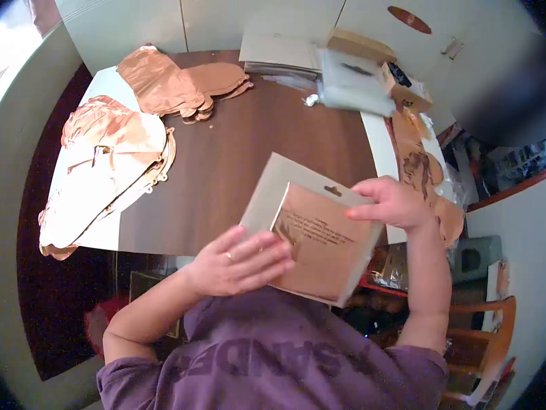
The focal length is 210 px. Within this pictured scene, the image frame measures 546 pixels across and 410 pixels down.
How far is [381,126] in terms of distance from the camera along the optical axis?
49.1cm

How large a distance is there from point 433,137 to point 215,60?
0.73 meters

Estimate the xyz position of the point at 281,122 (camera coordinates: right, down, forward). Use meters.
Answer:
(0.021, -0.183, 0.442)

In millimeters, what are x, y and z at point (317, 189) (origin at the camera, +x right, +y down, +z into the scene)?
(60, -21, 277)

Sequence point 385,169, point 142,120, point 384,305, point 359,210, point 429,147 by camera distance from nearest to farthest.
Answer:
point 359,210
point 142,120
point 385,169
point 429,147
point 384,305

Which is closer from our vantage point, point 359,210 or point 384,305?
point 359,210

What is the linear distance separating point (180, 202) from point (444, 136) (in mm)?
948

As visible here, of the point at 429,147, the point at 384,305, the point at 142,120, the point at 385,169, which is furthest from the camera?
the point at 384,305

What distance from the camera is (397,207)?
23.7 cm

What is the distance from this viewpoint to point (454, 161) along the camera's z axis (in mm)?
526

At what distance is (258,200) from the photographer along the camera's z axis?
26.6cm

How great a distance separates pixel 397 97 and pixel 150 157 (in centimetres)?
68.2

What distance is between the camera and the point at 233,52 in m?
0.46

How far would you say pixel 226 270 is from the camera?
24.1cm

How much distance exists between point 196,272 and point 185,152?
0.802 ft

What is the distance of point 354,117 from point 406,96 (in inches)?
9.37

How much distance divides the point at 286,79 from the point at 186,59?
11.89 inches

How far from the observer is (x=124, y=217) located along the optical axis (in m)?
0.33

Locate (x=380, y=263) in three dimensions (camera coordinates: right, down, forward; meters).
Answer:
(0.426, 0.232, 0.731)

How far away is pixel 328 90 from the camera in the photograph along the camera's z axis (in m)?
0.47

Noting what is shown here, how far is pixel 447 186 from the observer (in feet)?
1.57

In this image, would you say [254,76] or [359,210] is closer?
[359,210]
